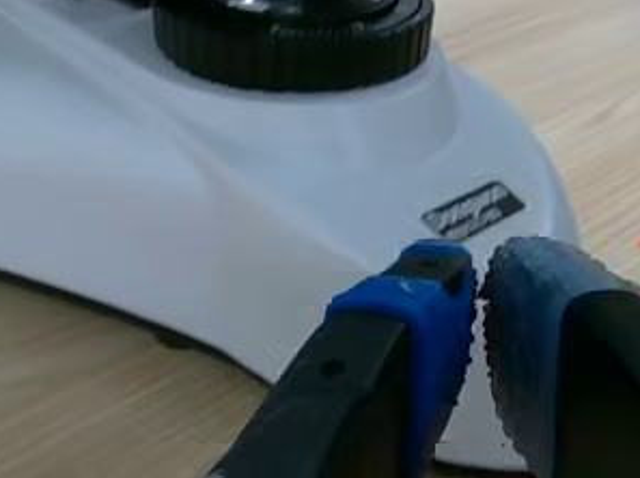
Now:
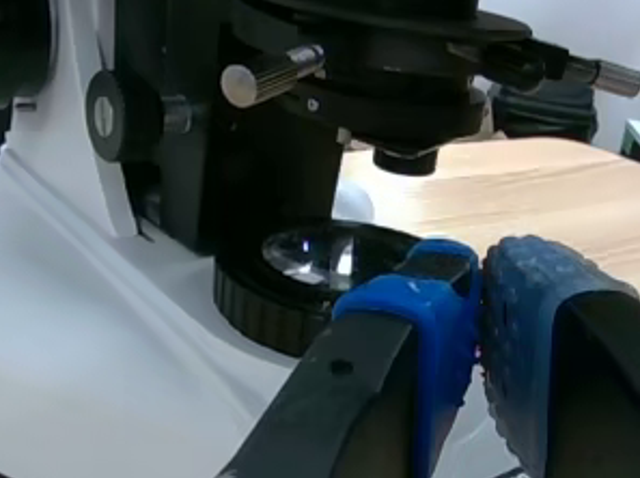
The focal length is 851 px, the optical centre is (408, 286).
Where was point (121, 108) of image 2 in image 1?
out of view
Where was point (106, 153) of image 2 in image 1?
out of view
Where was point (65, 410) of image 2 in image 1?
[23, 180]
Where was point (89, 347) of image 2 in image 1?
[36, 112]
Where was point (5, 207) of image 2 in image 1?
out of view
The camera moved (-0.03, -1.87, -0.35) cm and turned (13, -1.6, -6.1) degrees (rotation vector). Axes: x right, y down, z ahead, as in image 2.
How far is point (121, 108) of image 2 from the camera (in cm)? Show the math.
In image 1: out of view, so can't triangulate
Depth by eye ≈ 19.8 cm
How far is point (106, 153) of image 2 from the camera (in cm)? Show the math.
In image 1: out of view, so can't triangulate
Depth by eye ≈ 20.6 cm
